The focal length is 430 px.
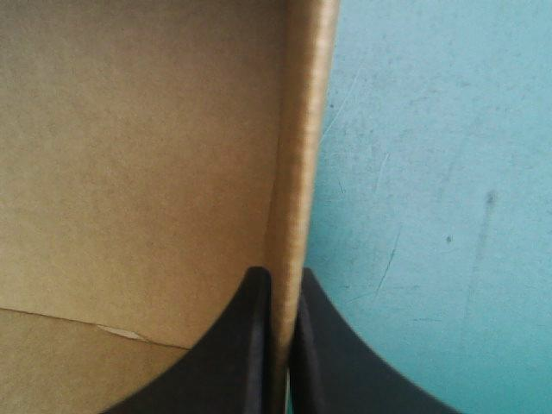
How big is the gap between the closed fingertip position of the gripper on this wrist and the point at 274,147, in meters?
0.08

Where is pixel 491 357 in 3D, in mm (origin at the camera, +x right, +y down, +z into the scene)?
(138, 109, 275)

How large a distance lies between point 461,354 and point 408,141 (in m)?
0.14

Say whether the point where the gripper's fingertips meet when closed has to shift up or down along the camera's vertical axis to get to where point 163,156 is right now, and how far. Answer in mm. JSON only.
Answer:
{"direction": "up", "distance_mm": 46}

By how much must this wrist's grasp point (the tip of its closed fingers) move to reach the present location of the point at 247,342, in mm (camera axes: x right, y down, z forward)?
(-6, -3, -42)

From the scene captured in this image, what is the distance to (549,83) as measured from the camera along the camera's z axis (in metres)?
0.28

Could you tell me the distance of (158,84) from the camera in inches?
7.39

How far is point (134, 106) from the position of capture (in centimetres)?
19.3

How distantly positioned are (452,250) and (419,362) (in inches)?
2.97

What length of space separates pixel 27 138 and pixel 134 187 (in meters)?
0.06

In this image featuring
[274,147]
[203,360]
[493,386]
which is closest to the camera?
[203,360]

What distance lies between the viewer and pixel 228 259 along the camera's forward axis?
20.6 cm

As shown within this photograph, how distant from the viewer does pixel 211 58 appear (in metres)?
0.18

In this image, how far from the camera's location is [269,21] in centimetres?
16.9

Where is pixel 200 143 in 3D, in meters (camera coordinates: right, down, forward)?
(-0.034, -0.020, 0.193)

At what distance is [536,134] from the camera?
0.901ft

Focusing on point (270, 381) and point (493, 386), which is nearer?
point (270, 381)

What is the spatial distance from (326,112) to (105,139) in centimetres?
14.1

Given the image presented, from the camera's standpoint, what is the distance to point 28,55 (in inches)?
7.61

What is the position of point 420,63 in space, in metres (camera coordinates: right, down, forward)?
(0.094, -0.080, 0.278)

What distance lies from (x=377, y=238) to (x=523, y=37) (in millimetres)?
159

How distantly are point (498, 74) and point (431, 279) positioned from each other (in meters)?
0.14

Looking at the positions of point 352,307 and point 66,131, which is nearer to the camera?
point 66,131

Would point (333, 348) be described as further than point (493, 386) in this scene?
No

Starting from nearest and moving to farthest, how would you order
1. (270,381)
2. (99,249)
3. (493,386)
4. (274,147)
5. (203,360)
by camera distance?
(203,360) < (270,381) < (274,147) < (99,249) < (493,386)

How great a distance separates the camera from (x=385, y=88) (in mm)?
279

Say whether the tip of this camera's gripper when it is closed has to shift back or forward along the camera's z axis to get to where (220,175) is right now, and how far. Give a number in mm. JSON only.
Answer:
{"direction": "forward", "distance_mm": 73}
